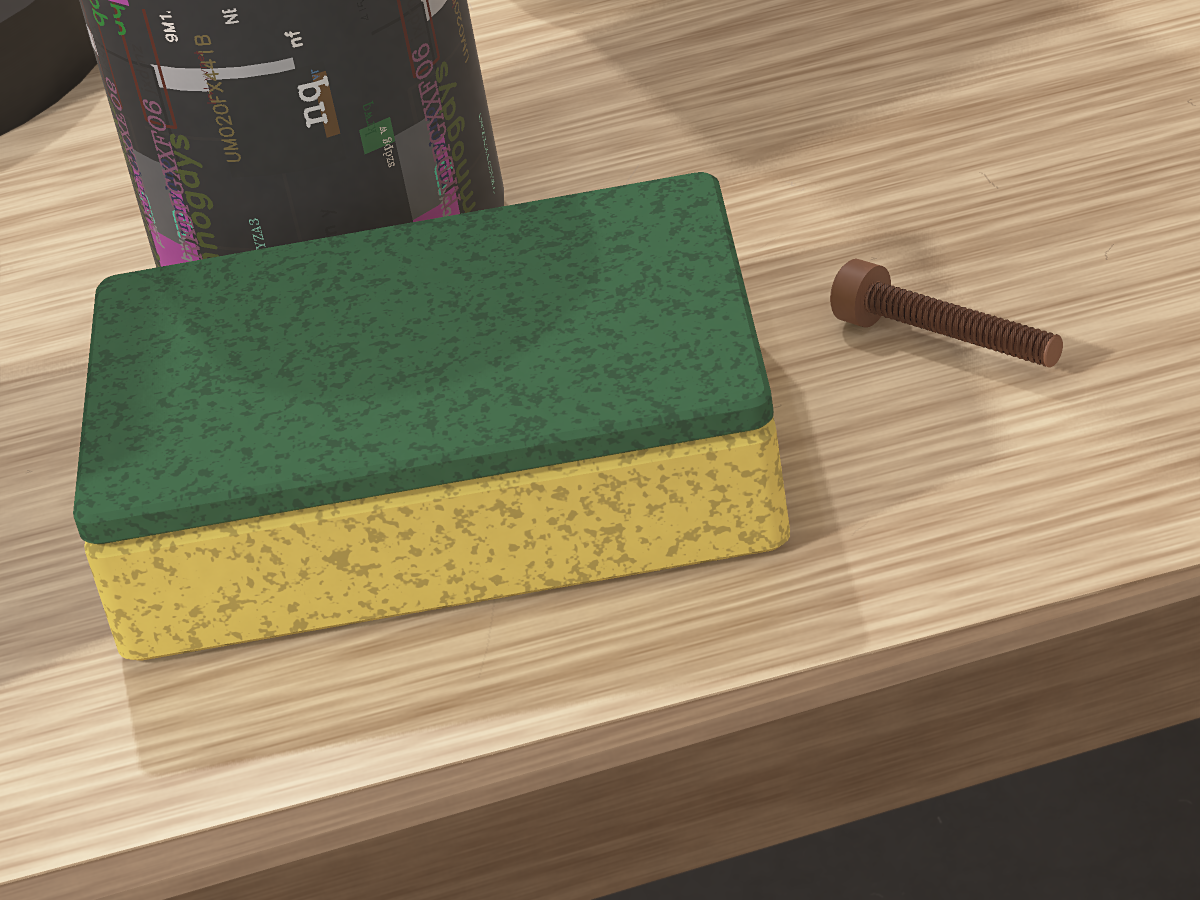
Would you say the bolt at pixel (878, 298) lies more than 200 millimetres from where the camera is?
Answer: yes
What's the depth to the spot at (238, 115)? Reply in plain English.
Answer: Roughly 493 millimetres.
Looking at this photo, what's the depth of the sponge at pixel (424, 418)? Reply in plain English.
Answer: The sponge at pixel (424, 418) sits about 444 millimetres away.
